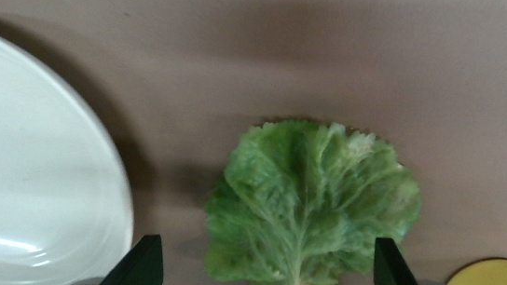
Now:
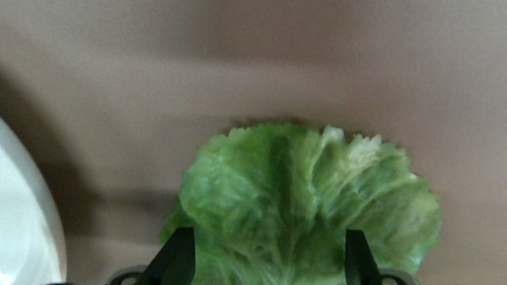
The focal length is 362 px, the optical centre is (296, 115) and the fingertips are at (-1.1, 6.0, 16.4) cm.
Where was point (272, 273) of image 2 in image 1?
[289, 238]
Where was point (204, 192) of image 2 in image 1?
[243, 168]
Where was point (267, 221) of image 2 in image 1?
[287, 195]
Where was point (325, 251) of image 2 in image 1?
[331, 223]
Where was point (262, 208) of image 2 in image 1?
[283, 185]
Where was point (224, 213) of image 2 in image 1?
[257, 185]
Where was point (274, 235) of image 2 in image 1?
[292, 207]
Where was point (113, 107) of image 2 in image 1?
[171, 105]
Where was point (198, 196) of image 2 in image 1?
[239, 171]
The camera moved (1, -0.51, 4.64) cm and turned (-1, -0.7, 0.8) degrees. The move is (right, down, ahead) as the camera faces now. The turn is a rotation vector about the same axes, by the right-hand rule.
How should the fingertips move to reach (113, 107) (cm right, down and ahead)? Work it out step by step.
Same point in image 1: (171, 105)
Lens distortion: small
With the camera's turn undone = (171, 105) rotated by (1, 0.7, -0.8) degrees = (176, 100)
Shift in x = 176 - 113 = 63 px
Pixels from centre = 176 - 296 = -120 px
Depth = (focal length * move right - pixels from centre * move ahead) / shift = (362 * 1 - (-120) * 4.64) / 63 = (362 - (-556.8)) / 63 = 918.8 / 63 = 14.6 cm
Right of the camera = (x - centre x) * depth / focal length = (113 - 296) * 14.6 / 362 = -7.4 cm
Down from the camera = (y - centre y) * depth / focal length = (107 - 115) * 14.6 / 362 = -0.3 cm
Offset = (right, down, depth) - fingertips = (-7.4, -0.3, 14.6) - (-1.1, 6.0, 16.4) = (-6.3, -6.3, -1.8) cm
Between the fingers? no
